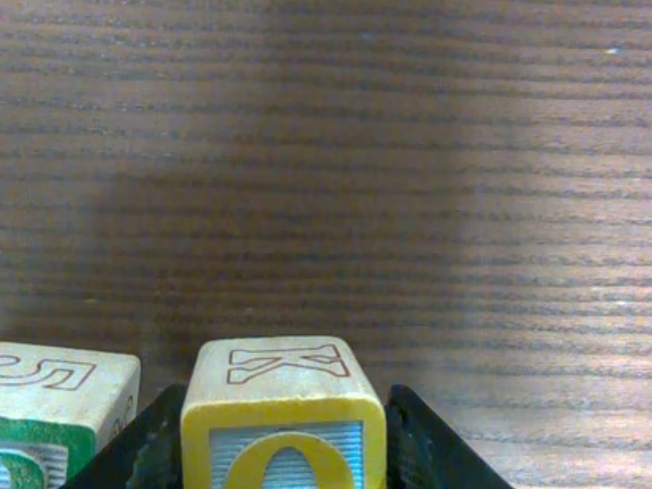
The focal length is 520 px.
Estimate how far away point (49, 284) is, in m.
0.100
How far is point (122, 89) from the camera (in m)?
0.097
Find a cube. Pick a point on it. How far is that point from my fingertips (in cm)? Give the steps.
Where the fingertips would meet: pixel (277, 416), depth ≈ 9.5 cm
Cube: pixel (284, 437), depth ≈ 7.3 cm
Ahead = object depth − fingertip depth = 7.3 − 9.5 = -2.2 cm
Right of the fingertips ≈ 0.1 cm
Down from the fingertips ≈ -0.5 cm
Total distance = √(ahead² + right² + down²) = √((-2.2)² + 0.1² + (-0.5)²) = 2.3 cm
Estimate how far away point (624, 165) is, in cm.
10.5
